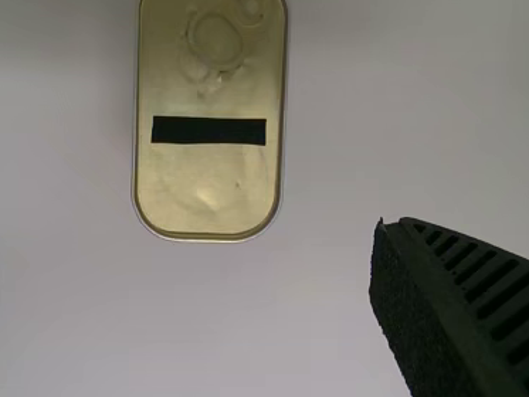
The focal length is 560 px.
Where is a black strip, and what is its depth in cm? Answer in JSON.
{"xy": [170, 129], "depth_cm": 20.5}
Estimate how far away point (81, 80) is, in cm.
24.3
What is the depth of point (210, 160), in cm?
20.7
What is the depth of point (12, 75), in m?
0.24
